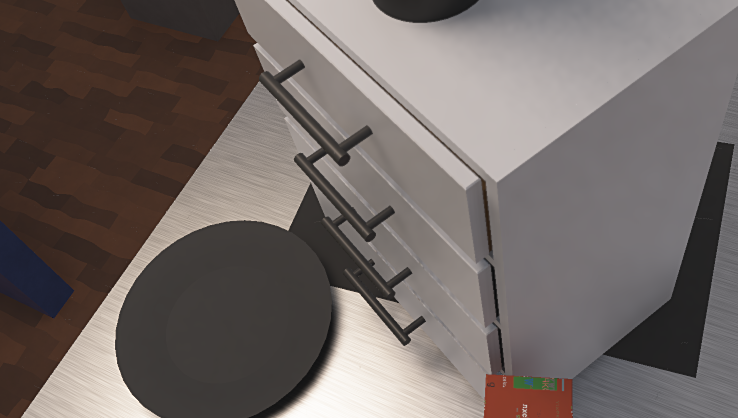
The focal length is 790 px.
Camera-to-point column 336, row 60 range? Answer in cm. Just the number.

56.0

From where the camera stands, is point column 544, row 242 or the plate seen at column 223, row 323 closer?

point column 544, row 242

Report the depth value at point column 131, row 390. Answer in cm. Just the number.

90.2

